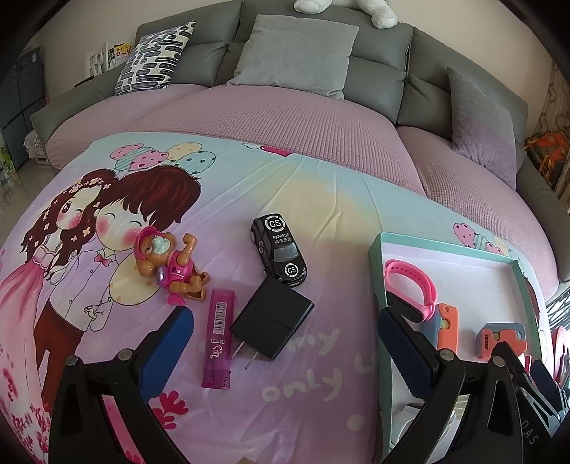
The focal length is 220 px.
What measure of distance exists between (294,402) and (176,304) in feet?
0.391

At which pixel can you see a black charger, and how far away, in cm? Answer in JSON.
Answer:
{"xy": [273, 318], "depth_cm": 14.4}

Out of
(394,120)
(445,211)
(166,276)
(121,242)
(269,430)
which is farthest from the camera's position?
(394,120)

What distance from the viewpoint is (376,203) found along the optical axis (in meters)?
0.263

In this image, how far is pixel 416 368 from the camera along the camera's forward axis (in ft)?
0.211

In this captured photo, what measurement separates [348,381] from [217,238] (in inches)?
6.77

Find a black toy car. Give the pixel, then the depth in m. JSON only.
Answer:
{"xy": [278, 250], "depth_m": 0.178}

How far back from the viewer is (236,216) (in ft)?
0.731

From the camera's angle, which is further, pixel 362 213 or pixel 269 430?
pixel 362 213

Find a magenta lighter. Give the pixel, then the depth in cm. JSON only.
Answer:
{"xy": [217, 336], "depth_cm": 14.5}

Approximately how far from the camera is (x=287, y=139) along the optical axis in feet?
1.190

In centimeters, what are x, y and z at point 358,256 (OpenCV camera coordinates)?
(7.5, 1.0, 21.2)

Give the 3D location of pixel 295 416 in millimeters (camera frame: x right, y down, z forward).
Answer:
(9, 122, 122)

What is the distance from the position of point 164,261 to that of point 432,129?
3.074ft

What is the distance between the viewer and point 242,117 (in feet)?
1.328

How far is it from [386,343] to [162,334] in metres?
0.105

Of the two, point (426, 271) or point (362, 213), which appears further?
point (362, 213)

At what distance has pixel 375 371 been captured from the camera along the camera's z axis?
0.145 m

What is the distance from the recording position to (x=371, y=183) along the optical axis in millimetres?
295

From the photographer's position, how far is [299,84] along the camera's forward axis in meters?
0.567
